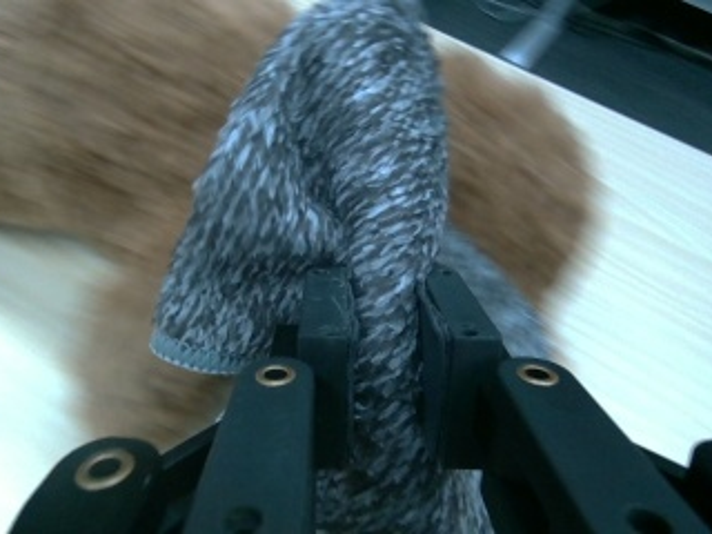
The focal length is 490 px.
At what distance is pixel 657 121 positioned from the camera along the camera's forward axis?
5.293 ft

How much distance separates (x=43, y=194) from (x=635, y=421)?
0.998 ft

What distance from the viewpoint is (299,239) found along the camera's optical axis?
10.2 centimetres

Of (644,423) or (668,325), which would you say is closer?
(644,423)

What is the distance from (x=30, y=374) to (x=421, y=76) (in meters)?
0.198

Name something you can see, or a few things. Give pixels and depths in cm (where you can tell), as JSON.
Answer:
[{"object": "blurred brown bear", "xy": [535, 181]}, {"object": "grey knit", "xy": [354, 201], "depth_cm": 10.2}]

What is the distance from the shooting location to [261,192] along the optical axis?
0.327 feet

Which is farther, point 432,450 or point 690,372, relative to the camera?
point 690,372

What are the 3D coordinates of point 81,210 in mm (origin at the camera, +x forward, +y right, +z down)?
(221, -129, -27)

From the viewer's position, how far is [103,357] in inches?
8.08

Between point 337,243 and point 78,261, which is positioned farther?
point 78,261

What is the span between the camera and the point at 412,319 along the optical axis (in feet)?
0.307

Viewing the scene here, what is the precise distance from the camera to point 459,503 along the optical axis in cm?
9.3

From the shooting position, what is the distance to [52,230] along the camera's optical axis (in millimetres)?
234

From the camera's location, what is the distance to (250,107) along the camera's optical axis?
10.4 cm

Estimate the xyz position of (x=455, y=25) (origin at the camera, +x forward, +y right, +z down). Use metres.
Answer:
(1.686, 0.342, -0.838)

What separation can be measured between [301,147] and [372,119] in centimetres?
1.7

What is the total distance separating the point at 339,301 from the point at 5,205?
0.682 feet
